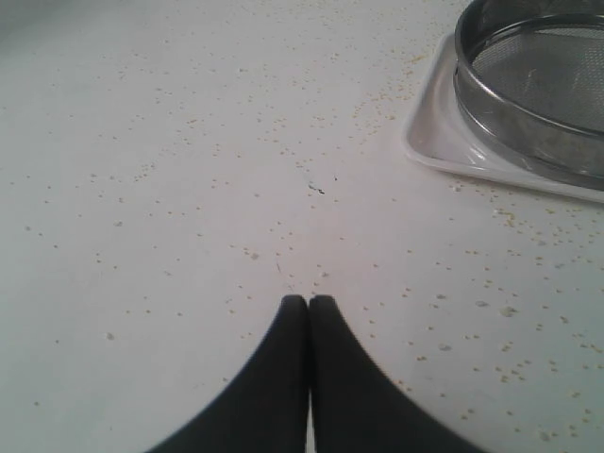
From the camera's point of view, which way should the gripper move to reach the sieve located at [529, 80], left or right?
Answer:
right
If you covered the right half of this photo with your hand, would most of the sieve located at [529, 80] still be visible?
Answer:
no
